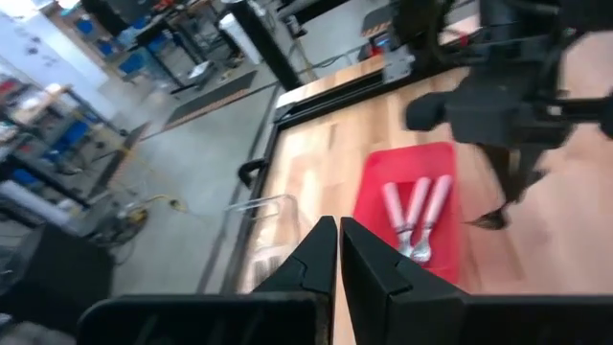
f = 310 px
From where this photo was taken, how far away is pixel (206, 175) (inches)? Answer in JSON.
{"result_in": 105.9}
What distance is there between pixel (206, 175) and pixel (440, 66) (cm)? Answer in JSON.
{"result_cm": 238.3}
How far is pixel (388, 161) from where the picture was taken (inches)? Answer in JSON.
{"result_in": 18.2}
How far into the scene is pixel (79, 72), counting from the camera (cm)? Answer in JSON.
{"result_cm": 478.5}
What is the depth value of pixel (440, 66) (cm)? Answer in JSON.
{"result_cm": 61.6}
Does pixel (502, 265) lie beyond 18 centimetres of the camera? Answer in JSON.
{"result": true}
